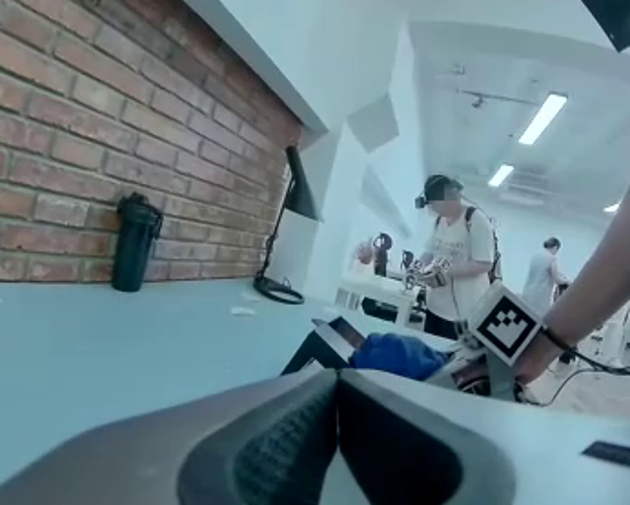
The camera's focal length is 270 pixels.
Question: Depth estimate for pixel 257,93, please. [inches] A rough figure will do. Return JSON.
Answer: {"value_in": 33}

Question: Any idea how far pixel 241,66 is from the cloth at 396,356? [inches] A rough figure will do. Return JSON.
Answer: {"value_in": 34}

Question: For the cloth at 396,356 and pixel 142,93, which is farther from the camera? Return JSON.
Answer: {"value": "pixel 142,93"}

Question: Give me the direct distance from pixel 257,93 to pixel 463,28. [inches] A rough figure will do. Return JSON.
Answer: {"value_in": 43}

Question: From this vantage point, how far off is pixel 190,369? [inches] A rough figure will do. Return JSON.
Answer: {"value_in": 15}

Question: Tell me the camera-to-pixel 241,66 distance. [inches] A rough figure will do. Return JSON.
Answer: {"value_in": 29}

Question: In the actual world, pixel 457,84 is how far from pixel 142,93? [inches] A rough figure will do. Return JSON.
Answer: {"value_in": 130}

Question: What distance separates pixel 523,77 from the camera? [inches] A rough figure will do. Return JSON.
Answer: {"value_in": 81}

